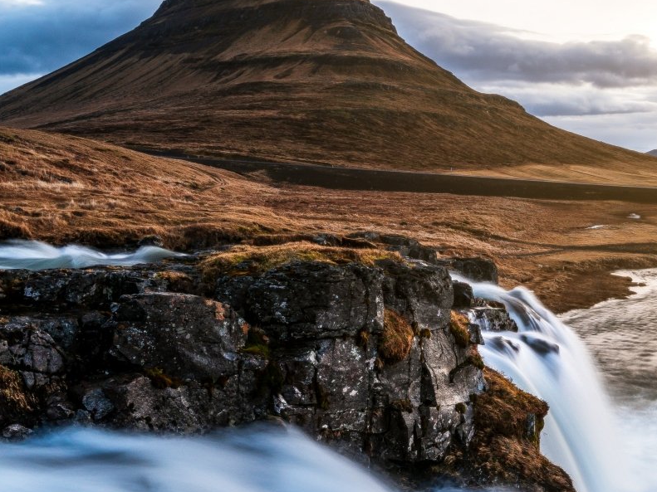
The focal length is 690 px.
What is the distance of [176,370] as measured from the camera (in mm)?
11111

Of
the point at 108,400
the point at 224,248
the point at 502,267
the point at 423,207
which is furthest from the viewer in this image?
the point at 423,207

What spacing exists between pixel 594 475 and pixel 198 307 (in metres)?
9.62

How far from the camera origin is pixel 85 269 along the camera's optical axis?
492 inches

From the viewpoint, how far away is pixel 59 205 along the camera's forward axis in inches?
1291

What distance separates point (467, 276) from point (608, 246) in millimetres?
27129

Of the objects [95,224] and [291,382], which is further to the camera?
[95,224]

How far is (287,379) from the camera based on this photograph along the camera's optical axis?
11481 mm

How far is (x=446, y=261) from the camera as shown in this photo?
2554 cm

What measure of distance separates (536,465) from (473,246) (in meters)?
29.8

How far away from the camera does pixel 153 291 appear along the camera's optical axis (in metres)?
11.5

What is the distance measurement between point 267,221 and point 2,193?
14.6 meters

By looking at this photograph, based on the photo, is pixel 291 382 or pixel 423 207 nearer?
pixel 291 382

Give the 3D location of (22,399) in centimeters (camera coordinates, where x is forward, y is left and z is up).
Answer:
(1069, 446, -219)

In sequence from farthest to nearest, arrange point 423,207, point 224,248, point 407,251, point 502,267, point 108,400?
point 423,207, point 502,267, point 407,251, point 224,248, point 108,400

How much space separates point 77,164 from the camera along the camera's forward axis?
59.6m

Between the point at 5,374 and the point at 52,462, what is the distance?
1484mm

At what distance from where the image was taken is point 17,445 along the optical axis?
10.5 meters

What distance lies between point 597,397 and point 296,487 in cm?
1147

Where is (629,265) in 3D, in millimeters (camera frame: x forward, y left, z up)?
(42117, -18639, -1056)

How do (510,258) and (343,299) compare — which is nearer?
(343,299)

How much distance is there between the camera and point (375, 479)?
11757mm

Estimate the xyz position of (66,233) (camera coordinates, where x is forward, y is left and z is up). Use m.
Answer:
(24.89, 9.18, 0.56)
